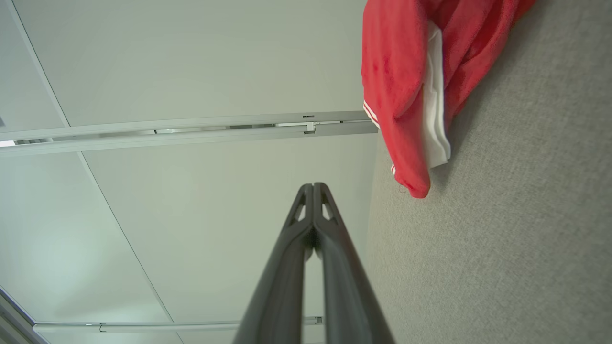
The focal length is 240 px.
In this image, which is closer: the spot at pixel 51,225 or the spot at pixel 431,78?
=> The spot at pixel 431,78.
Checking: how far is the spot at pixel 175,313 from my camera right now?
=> 100.6cm.
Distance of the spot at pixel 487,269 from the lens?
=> 17.0cm.
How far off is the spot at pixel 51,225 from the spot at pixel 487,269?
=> 116.6cm.
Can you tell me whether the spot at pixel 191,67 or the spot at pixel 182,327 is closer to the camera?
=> The spot at pixel 191,67.
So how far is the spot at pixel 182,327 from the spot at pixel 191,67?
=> 111.8cm.
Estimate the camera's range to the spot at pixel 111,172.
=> 67.6cm.
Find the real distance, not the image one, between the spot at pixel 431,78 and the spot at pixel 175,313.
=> 127.0cm.
